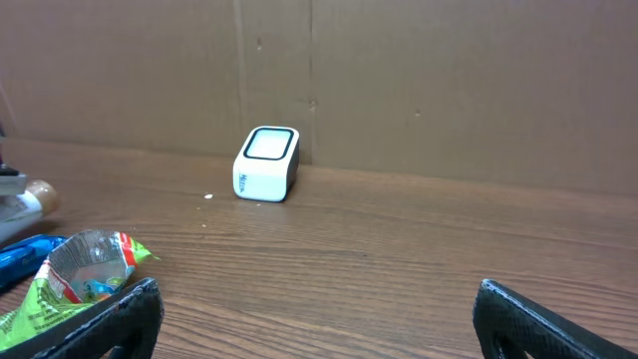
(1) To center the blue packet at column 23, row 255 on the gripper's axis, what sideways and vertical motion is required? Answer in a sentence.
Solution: Go 32.2 centimeters left and 15.2 centimeters down.
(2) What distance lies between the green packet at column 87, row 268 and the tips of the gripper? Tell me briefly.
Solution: Around 31.0 centimeters, I'd say.
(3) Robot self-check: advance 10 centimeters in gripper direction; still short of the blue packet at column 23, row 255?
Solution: yes
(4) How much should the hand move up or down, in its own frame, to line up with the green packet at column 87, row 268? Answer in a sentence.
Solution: Shift 13.6 centimeters down.
